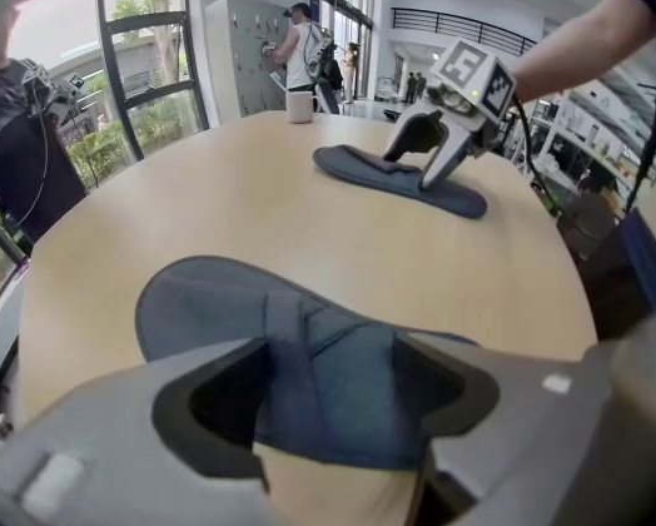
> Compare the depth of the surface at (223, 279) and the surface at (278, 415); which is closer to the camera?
The surface at (278, 415)
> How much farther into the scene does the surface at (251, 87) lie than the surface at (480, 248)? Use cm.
112.8cm
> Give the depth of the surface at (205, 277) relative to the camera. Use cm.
11.2cm
